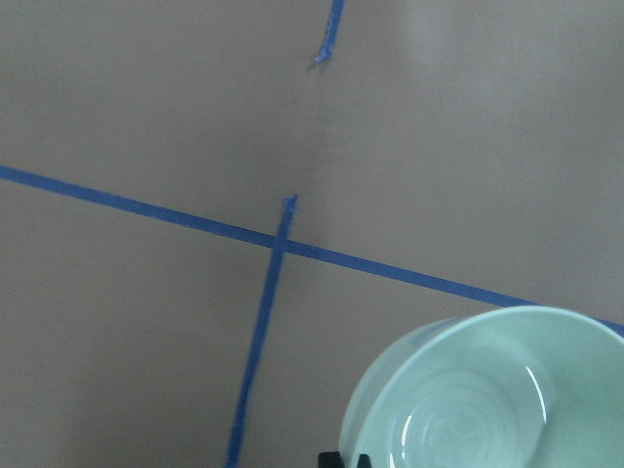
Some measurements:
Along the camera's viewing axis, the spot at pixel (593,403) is 7.6 in out.
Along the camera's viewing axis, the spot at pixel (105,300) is 12.9 in out.
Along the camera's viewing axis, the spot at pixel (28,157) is 13.1 in out.
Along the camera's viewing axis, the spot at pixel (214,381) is 13.0 in out.
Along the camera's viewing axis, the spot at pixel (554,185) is 15.2 in out.
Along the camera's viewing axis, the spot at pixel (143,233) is 13.2 in out.
